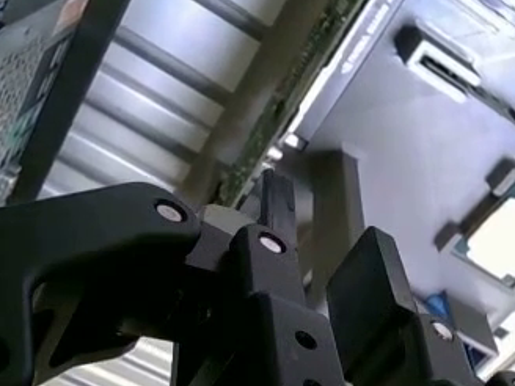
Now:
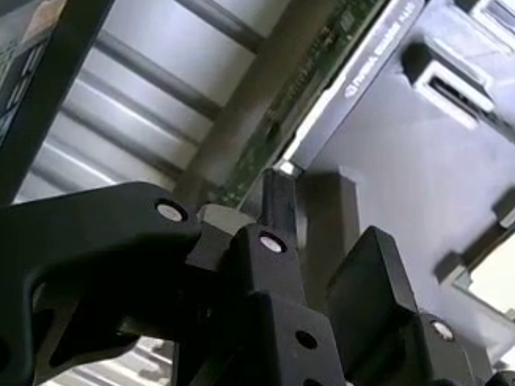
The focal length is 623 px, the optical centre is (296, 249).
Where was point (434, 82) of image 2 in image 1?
[424, 60]
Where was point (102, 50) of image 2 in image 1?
[121, 44]
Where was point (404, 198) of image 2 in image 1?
[403, 172]
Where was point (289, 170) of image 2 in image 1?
[294, 142]
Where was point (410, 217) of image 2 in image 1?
[409, 190]
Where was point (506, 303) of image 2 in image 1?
[502, 269]
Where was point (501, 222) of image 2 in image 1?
[494, 191]
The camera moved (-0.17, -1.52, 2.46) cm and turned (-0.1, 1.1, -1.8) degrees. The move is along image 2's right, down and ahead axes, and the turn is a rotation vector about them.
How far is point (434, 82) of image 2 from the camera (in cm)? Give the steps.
Same point in image 1: (424, 60)
Lens distortion: small
Corrected for the turn = (424, 60) rotated by (0.1, -1.1, 1.8) degrees = (418, 63)
Parallax in y = 63 - 82 = -19 px
Pixels from centre = 63 - 249 = -186 px
Depth = (focal length * move down - pixels from centre * move ahead) / parallax = (623 * (-1.52) - (-186) * 2.46) / (-19) = (-946.96 - (-457.56)) / (-19) = -489.4 / (-19) = 25.8 cm
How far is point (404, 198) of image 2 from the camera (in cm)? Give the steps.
Same point in image 1: (403, 172)
Lens distortion: small
Corrected for the turn = (403, 172) rotated by (0.1, -1.1, 1.8) degrees = (393, 174)
Parallax in y = 174 - 198 = -24 px
Pixels from centre = 174 - 249 = -75 px
Depth = (focal length * move down - pixels from centre * move ahead) / parallax = (623 * (-1.52) - (-75) * 2.46) / (-24) = (-946.96 - (-184.5)) / (-24) = -762.46 / (-24) = 31.8 cm
